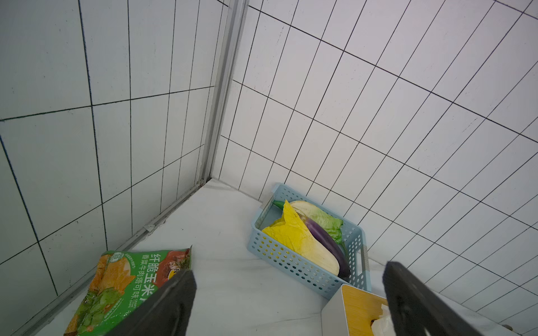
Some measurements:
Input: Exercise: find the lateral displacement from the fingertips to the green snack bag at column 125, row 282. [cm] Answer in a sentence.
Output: In the left-right direction, the green snack bag at column 125, row 282 is displaced from the claw by 24.2 centimetres left.
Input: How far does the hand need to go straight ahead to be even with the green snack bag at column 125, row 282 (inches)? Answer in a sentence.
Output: The fingertips would draw level with the green snack bag at column 125, row 282 after a forward move of 5.0 inches.
